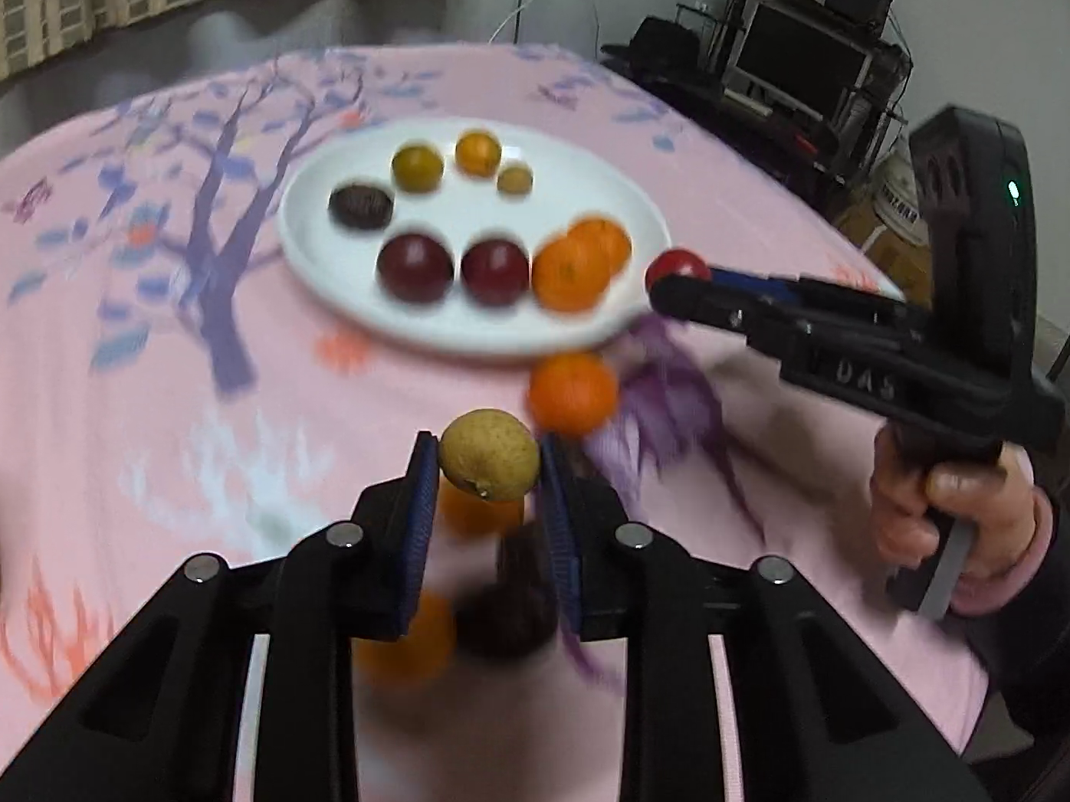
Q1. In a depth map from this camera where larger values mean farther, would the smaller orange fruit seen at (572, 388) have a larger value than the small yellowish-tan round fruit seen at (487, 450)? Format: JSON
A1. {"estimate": "yes"}

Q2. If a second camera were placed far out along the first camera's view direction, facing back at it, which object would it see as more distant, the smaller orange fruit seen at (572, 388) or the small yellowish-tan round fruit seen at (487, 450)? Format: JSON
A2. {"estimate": "the small yellowish-tan round fruit"}

